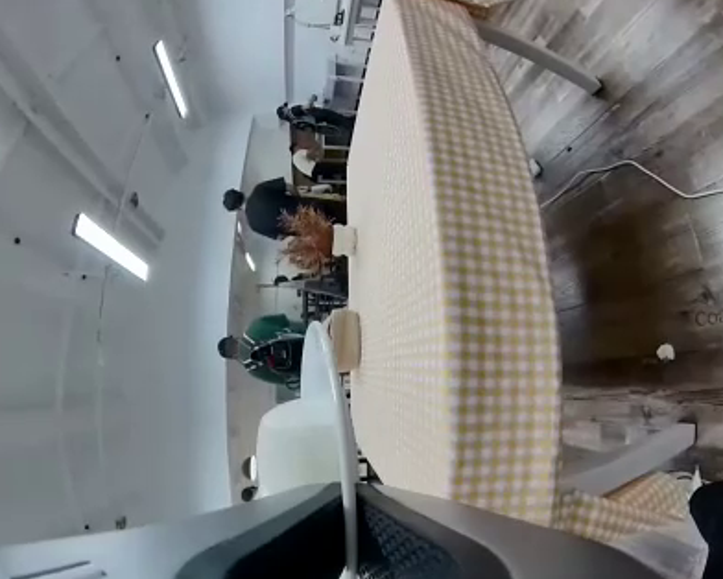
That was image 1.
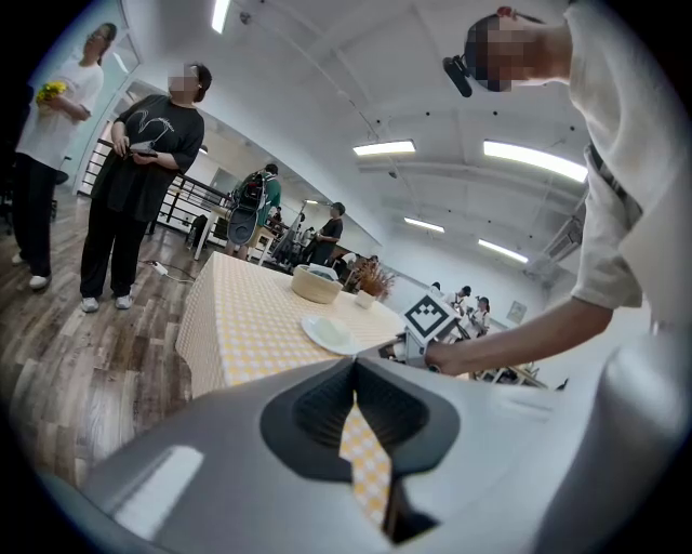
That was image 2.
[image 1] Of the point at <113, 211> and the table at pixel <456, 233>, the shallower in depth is the table at pixel <456, 233>.
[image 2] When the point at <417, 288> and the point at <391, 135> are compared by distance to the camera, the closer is the point at <391, 135>.
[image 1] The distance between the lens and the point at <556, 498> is 0.7 ft.
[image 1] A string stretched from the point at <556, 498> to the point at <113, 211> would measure 14.3 ft.
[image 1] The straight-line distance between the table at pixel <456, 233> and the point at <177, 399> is 14.0 ft.
